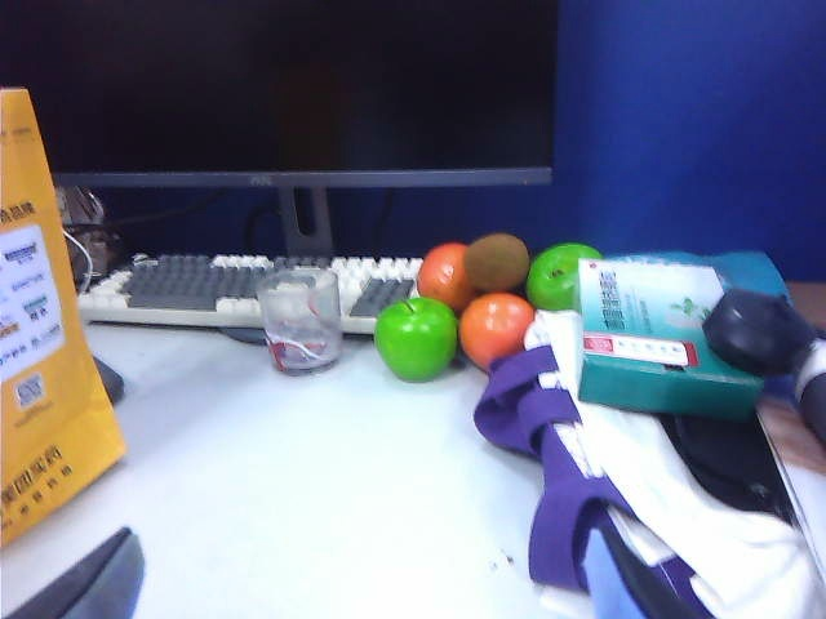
The approach-axis offset between the TCP and the bag at (39,321) is 254 millimeters.
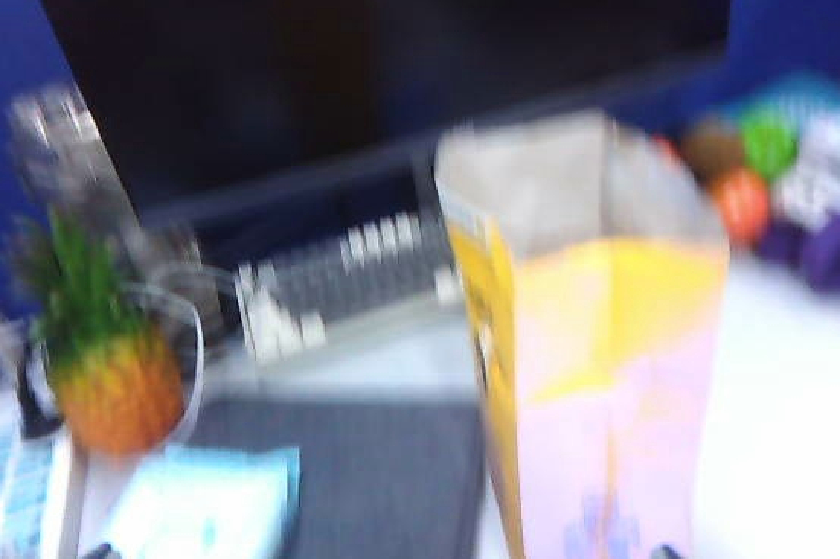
The approach-axis offset between the TCP and the open yellow paper bag at (598,367) is 202 millimeters.
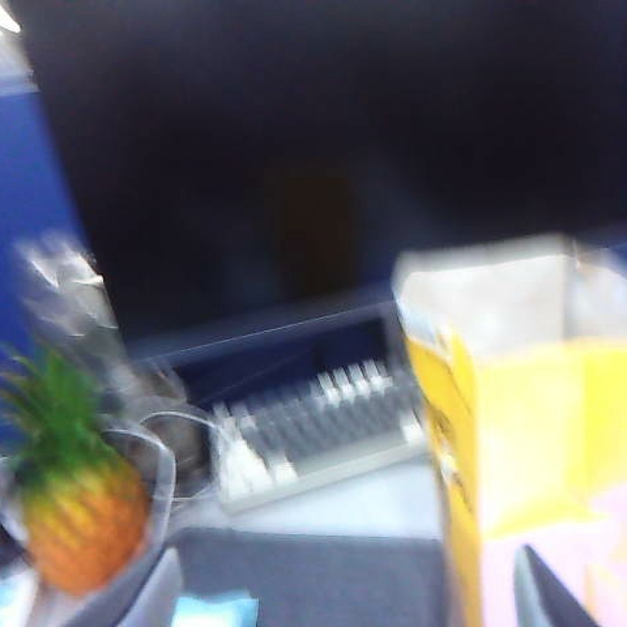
The approach-axis offset between the TCP and the bag at (585,419) is 127 millimeters.
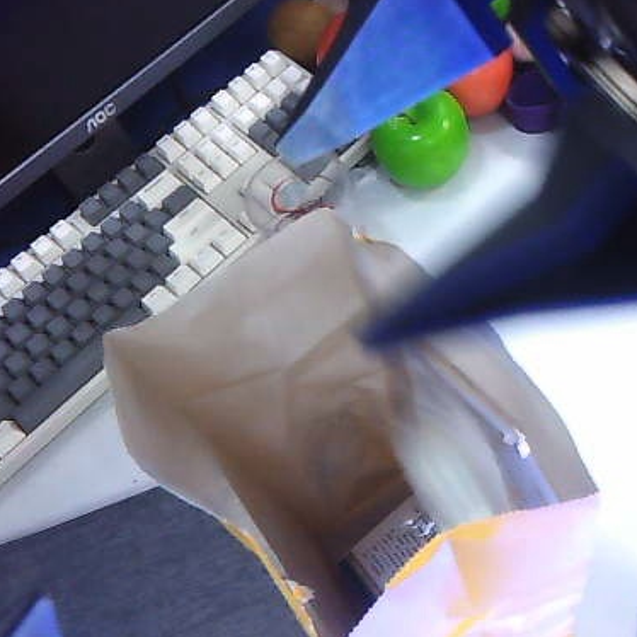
The approach-axis offset between the TCP and the bag at (235,397) is 212 millimeters.
